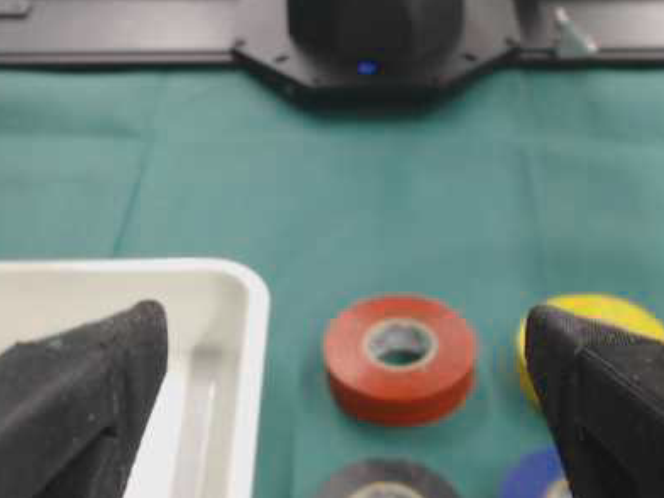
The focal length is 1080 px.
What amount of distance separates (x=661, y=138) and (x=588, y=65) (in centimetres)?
9.5

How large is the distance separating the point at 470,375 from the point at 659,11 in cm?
45.6

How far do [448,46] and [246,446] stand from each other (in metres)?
0.40

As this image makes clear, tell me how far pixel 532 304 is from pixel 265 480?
0.592ft

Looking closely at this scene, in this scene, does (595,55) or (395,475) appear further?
(595,55)

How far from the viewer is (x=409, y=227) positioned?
627mm

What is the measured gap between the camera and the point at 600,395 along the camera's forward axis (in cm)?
13.0

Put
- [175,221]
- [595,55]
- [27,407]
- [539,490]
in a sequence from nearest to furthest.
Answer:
[27,407] → [539,490] → [175,221] → [595,55]

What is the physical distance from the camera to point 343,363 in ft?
1.69

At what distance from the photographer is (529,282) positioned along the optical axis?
0.59m

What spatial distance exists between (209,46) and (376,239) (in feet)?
0.90

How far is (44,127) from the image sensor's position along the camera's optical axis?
722 mm

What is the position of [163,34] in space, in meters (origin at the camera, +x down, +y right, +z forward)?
(-0.165, -0.130, 0.837)

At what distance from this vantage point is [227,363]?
52.8 centimetres

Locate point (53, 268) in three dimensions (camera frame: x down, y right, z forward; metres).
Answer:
(0.010, -0.139, 0.538)

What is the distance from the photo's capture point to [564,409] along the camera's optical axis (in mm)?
147

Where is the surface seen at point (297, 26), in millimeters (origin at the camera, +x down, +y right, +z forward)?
(-157, -24, 766)

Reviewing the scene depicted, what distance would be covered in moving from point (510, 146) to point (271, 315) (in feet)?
0.71

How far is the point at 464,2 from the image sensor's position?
80.7cm

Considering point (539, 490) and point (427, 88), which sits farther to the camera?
point (427, 88)

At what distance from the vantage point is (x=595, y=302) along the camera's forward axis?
0.55 m

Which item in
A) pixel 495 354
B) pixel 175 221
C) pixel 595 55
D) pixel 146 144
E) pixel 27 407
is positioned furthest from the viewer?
pixel 595 55

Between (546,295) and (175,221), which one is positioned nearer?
(546,295)
